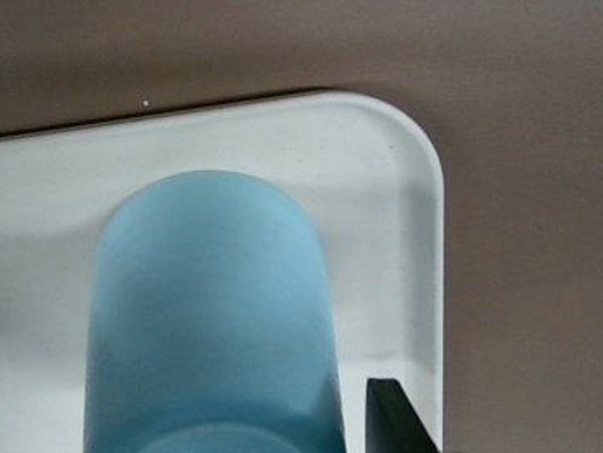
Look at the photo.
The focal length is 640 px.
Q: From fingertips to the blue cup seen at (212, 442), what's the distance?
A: 39 mm away.
